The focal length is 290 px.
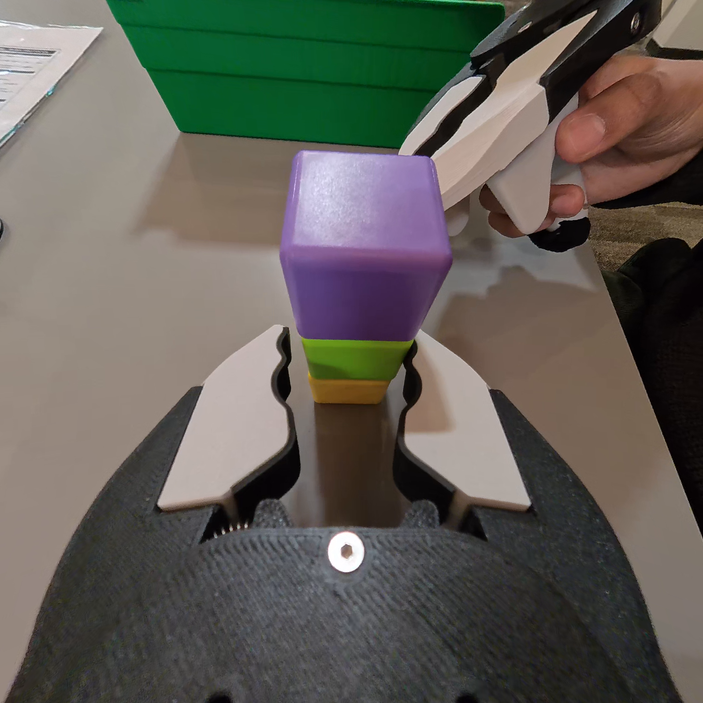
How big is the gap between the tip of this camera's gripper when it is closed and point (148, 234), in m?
0.199

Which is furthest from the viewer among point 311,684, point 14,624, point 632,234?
point 632,234

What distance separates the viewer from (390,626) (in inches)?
1.66

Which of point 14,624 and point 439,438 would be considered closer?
point 439,438

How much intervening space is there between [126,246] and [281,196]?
0.128 metres

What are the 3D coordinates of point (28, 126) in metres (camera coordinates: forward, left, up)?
(0.285, 0.312, 0.217)

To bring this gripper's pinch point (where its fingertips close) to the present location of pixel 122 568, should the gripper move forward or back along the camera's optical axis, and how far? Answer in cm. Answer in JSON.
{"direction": "back", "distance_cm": 9.3}

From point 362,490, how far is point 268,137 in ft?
1.064

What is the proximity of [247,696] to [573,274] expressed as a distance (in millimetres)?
290

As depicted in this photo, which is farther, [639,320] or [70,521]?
[639,320]

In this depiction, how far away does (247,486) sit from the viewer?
0.211 feet

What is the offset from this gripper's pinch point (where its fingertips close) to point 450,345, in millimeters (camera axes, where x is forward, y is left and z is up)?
(57, -69, -5)

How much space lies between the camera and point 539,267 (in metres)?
0.234

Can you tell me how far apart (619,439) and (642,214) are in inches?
70.41

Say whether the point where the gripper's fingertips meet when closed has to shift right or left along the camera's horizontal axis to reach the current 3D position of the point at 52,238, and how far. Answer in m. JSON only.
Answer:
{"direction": "left", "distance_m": 0.229}

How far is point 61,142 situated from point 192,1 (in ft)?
0.605

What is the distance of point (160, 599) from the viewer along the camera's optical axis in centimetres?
4.5

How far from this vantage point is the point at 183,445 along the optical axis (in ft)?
0.240

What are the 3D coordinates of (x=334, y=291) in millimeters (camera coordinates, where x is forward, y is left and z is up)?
(78, 4, 16)

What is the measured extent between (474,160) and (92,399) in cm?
23.3

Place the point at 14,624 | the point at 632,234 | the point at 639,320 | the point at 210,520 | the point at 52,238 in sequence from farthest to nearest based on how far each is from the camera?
the point at 632,234 > the point at 639,320 > the point at 52,238 > the point at 14,624 > the point at 210,520

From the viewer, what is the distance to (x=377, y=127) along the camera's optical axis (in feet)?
0.894

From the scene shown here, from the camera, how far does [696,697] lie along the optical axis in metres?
0.130

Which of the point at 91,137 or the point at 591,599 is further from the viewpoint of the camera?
the point at 91,137

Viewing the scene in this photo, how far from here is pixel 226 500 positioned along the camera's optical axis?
0.062 m

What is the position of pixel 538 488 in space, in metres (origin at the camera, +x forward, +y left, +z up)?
(0.064, -0.041, -0.030)

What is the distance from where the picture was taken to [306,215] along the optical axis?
71 millimetres
